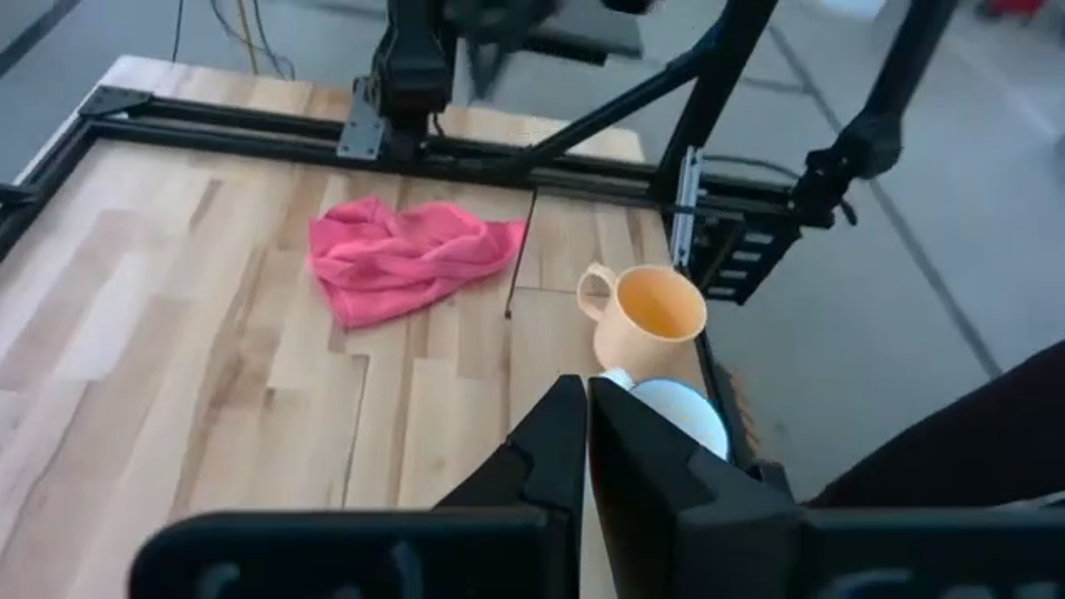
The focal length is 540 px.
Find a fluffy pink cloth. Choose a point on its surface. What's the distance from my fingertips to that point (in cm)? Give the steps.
Where the fingertips would meet: pixel (587, 398), depth ≈ 11.0 cm
Fluffy pink cloth: pixel (408, 257), depth ≈ 59.2 cm
Forward = object depth − fingertip depth = 59.2 − 11.0 = 48.2 cm
Right of the fingertips ≈ -15.1 cm
Down from the fingertips ≈ -7.1 cm
Total distance = √(forward² + right² + down²) = √(48.2² + (-15.1)² + (-7.1)²) = 51.0 cm
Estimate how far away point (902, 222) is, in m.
2.31
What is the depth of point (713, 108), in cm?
66.7
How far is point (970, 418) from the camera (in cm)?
70.9
